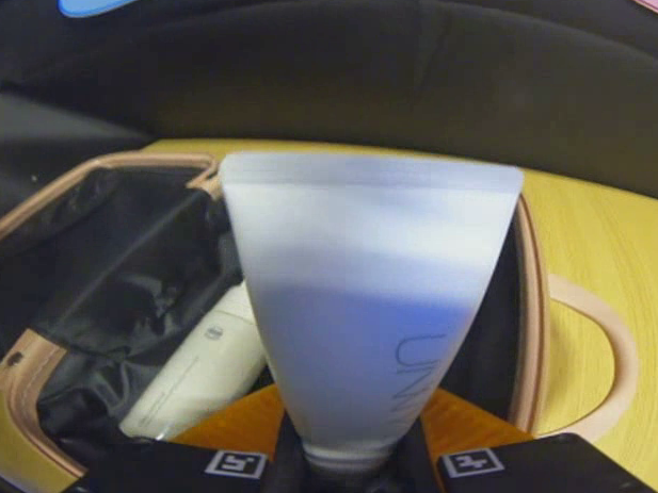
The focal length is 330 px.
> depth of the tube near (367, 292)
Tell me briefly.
The camera depth at the tube near (367, 292) is 0.058 metres.
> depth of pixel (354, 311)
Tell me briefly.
The camera depth at pixel (354, 311) is 0.060 metres.
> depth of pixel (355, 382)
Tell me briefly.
The camera depth at pixel (355, 382) is 0.069 metres.
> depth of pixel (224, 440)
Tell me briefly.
The camera depth at pixel (224, 440) is 0.078 metres.
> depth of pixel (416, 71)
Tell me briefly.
The camera depth at pixel (416, 71) is 0.283 metres.
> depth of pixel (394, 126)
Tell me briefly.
The camera depth at pixel (394, 126) is 0.367 metres.
